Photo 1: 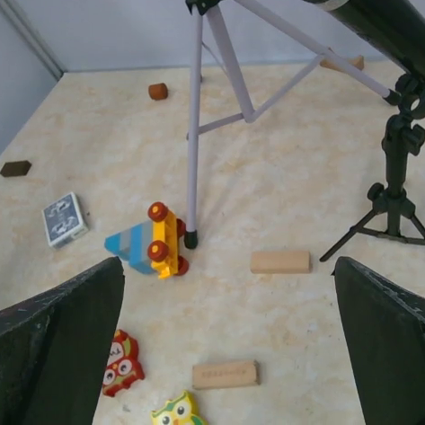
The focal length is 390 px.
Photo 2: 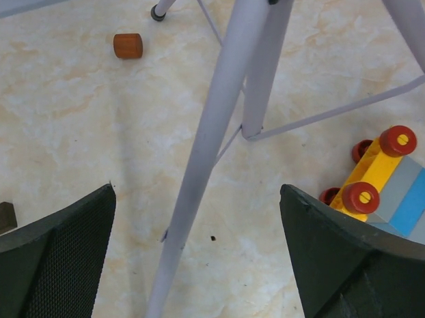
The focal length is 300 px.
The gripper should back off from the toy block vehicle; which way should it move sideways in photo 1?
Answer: Right
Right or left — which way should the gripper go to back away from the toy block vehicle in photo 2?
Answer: Left
